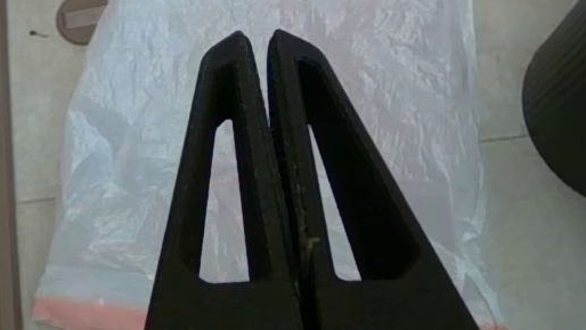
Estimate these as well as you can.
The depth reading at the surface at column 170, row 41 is 62 cm.
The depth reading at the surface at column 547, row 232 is 73 cm.
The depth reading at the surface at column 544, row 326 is 71 cm.
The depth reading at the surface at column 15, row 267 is 62 cm.
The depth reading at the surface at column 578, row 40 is 60 cm.
